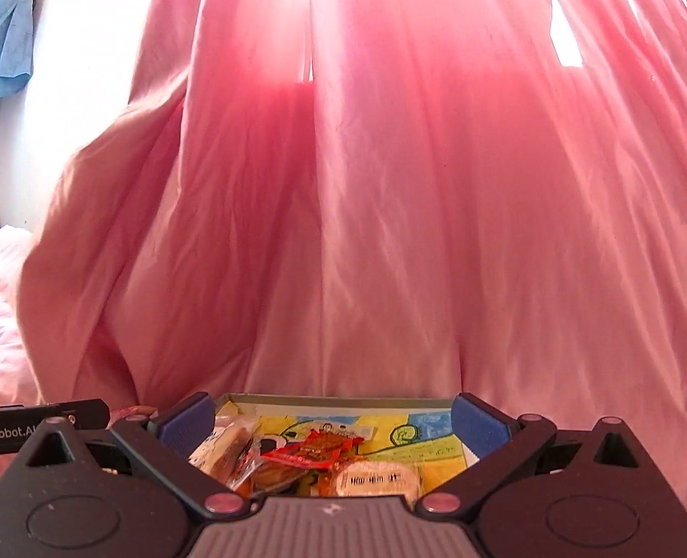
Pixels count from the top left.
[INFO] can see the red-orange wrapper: yes
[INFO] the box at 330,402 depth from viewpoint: 0.466m
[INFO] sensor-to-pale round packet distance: 0.281m
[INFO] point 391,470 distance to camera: 0.292m
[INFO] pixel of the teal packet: teal packet not found
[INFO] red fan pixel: no red fan in this image
